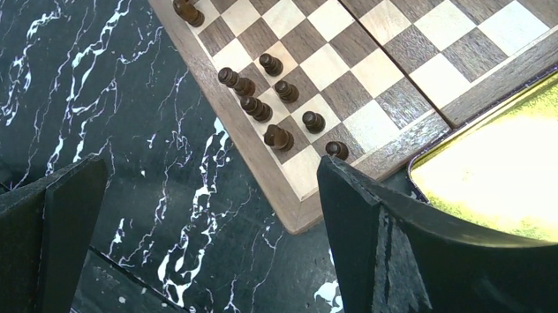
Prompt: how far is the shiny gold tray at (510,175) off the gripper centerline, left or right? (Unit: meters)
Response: right 0.21

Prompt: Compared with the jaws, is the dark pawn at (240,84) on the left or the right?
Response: right

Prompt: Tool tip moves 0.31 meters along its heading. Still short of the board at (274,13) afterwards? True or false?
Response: False

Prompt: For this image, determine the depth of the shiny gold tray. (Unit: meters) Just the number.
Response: 0.27

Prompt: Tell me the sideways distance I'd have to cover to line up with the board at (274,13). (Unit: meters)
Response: right 0.05

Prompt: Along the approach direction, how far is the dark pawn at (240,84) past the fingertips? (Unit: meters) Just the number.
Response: 0.15

